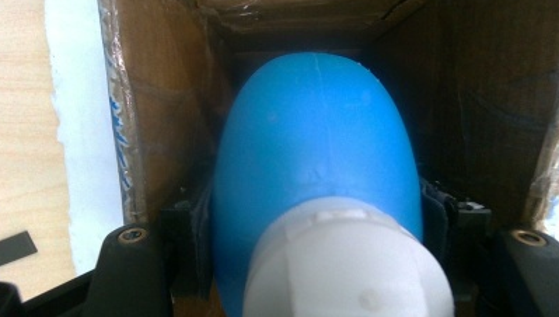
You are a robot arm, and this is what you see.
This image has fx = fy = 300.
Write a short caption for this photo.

A gripper holds a blue bottle with a white cap over an open box.

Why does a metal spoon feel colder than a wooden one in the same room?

Metal conducts heat away from your hand faster than wood does.

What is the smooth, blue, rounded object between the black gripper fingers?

It looks like a plastic bottle.

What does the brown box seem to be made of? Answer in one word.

Cardboard

How far apart are the blue bottle located at <315, 147> and point <76, 197> in real space, point to point?

23.6 cm

what depth is the blue bottle located at <315, 147> at

7.2 cm

